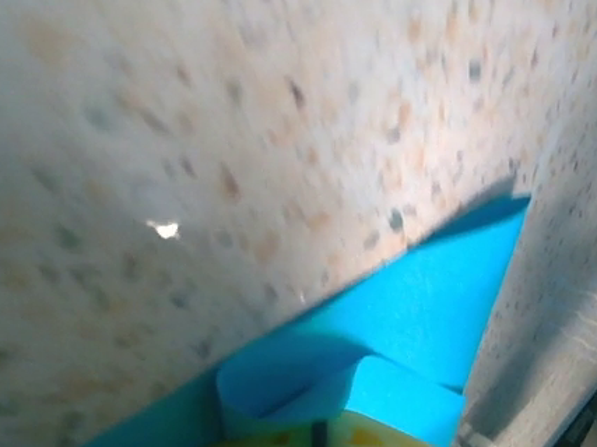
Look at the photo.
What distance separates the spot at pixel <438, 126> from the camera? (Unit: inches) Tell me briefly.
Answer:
Roughly 3 inches from the viewpoint.
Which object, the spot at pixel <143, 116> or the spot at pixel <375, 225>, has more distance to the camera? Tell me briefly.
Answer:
I think the spot at pixel <375, 225>.
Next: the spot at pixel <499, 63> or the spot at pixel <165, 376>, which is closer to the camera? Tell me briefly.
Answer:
The spot at pixel <165, 376> is the nearer one.
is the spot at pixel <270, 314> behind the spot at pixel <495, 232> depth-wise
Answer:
no
